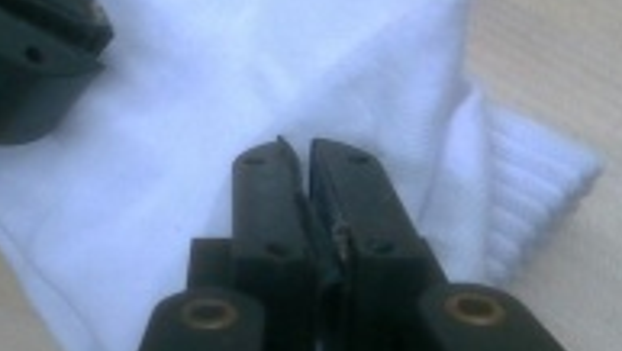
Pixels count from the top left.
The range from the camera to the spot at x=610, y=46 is 14.0 centimetres.
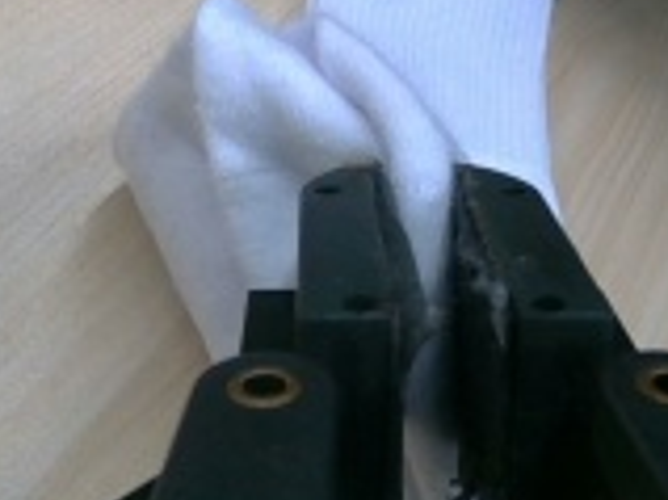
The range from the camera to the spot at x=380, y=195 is 10.9 centimetres.
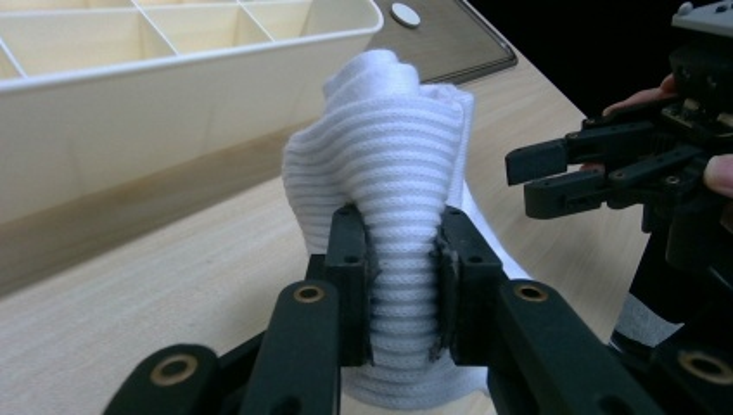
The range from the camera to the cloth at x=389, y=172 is 9.2 centimetres.
